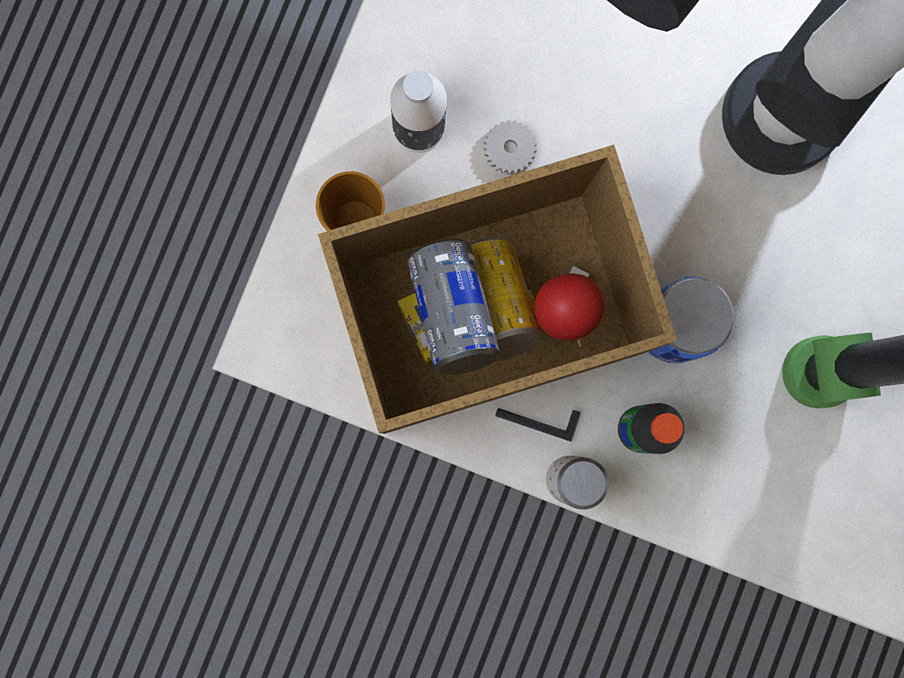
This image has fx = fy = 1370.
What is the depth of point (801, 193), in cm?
155.1
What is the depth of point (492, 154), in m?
1.535
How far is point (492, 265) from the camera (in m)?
1.386
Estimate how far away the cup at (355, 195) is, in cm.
145.3
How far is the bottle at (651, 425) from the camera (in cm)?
139.8
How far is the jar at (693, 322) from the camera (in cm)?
143.5
